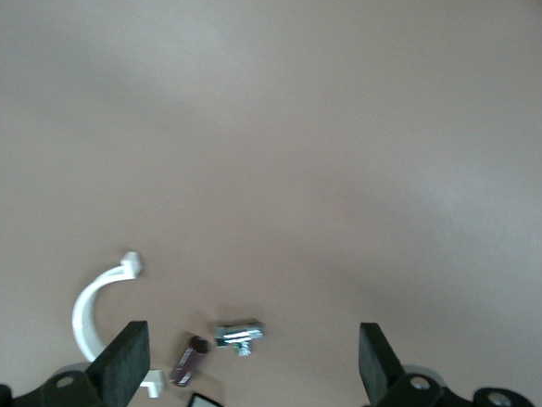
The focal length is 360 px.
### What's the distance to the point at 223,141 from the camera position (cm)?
41.1 cm

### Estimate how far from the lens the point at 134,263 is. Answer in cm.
44.5 cm

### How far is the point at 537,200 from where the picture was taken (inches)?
15.8 in

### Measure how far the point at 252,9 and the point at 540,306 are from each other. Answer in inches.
19.1 in

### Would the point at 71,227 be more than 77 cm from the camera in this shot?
no

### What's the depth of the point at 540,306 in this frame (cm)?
43.2 cm

